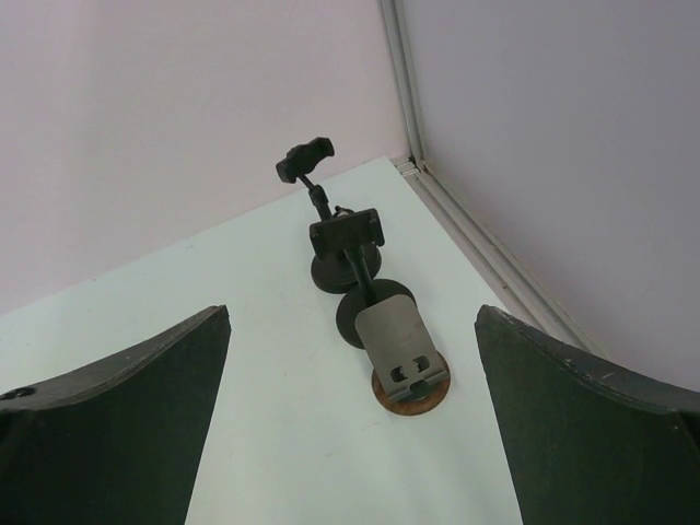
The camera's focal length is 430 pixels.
Question: Distance of pixel (588, 135) from the lens?
Answer: around 15.3in

Question: what's the real distance pixel (90, 293) to pixel (263, 321)
Answer: around 15.5in

Question: What's the distance from my viewpoint to pixel (636, 361)?
Answer: around 17.8in

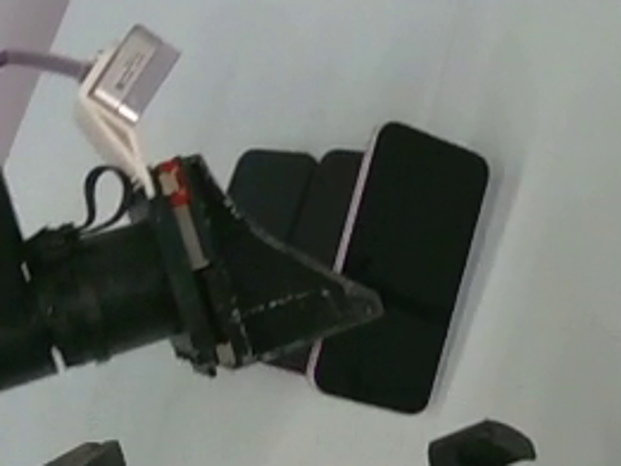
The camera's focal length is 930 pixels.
Question: Distance of pixel (20, 39) from the lens?
Answer: around 36.7in

Question: what's the real distance pixel (136, 410) to pixel (536, 155)
Answer: around 12.5in

Question: What's the distance from my viewpoint to pixel (477, 331)?
Answer: around 20.0in

